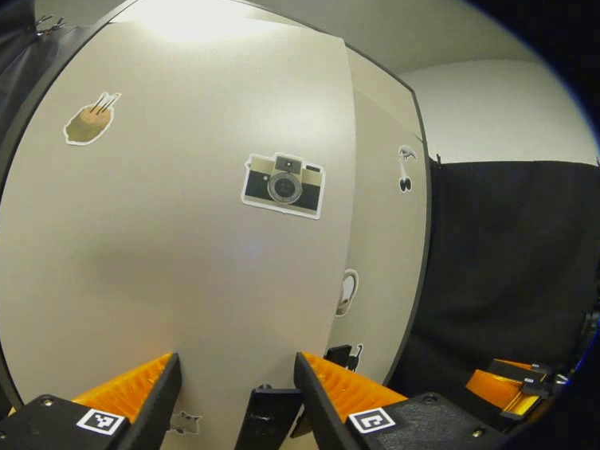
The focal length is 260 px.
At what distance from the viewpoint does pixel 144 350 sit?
10.9cm

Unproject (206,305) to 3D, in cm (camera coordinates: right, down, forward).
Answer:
(-5.1, 5.2, 12.9)

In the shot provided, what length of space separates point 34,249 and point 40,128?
0.309 feet

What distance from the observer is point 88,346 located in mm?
92

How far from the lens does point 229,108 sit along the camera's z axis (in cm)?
14.9

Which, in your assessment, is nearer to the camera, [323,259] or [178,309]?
[178,309]

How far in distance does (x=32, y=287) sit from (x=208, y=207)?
4.88 inches

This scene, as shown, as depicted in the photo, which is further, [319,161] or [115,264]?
[319,161]

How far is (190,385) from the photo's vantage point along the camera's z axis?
118 millimetres

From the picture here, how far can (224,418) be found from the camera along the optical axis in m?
0.123

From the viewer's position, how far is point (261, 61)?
167mm

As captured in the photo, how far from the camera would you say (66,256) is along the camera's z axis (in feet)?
0.310

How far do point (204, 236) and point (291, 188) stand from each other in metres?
0.064

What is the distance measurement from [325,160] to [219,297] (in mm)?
123

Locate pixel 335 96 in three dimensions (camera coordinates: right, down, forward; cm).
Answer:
(3.6, -12.0, 18.8)

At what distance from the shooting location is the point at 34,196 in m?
0.086

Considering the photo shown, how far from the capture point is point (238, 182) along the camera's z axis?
0.145 m

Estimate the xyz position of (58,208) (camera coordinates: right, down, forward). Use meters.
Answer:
(-0.132, -0.015, 0.094)

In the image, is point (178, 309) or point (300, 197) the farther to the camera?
point (300, 197)

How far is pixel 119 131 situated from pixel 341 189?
0.151 metres

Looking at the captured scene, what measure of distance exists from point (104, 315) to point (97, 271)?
0.030 m
